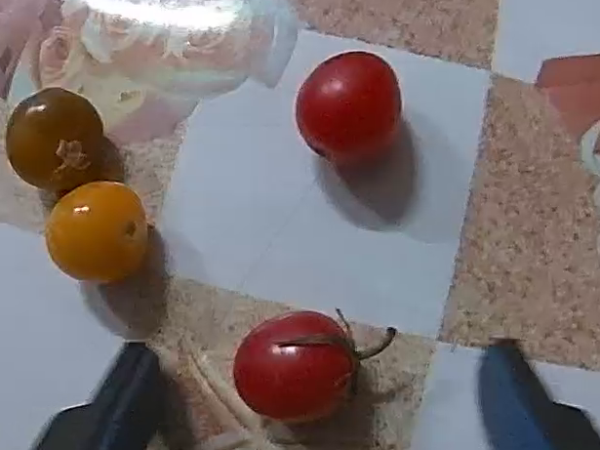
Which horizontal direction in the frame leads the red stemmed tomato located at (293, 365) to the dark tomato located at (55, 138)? left
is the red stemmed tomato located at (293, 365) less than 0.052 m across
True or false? true
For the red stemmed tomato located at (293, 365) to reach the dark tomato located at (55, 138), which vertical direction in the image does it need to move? up
